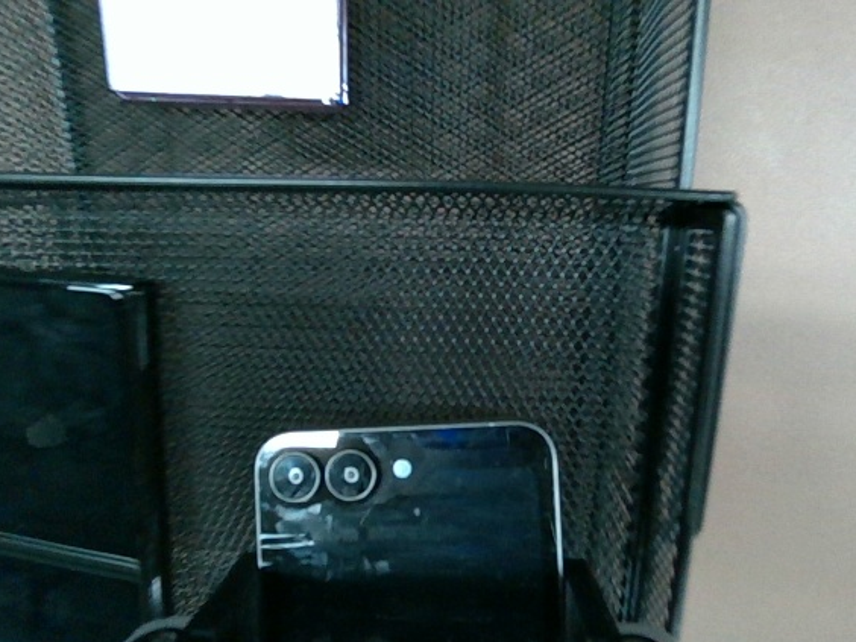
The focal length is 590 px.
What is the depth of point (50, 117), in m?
0.260
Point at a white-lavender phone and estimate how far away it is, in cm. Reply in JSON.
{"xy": [223, 50], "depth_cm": 17.6}
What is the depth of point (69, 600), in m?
0.169
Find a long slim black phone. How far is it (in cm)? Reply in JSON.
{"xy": [55, 440], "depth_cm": 15.7}
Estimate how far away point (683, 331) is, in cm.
13.9
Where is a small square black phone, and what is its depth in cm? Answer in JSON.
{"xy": [407, 501], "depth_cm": 14.5}
